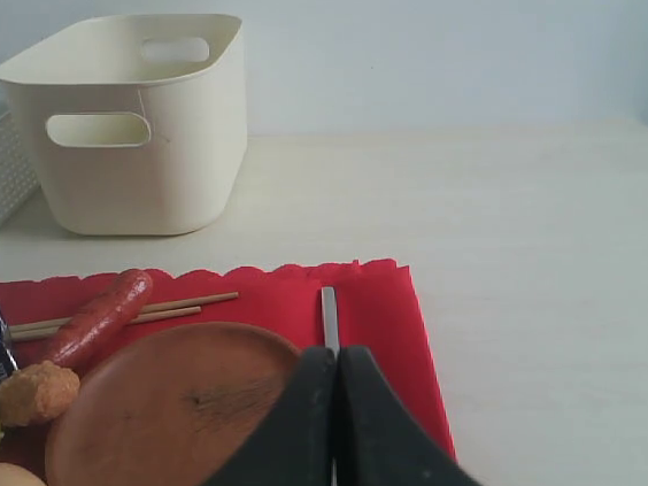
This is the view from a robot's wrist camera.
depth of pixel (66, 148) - 45cm
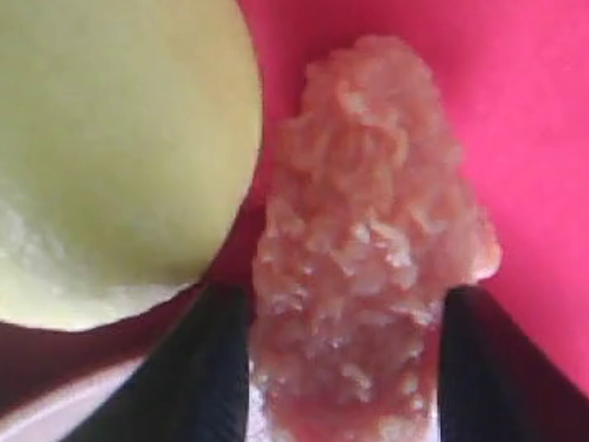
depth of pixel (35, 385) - 15cm
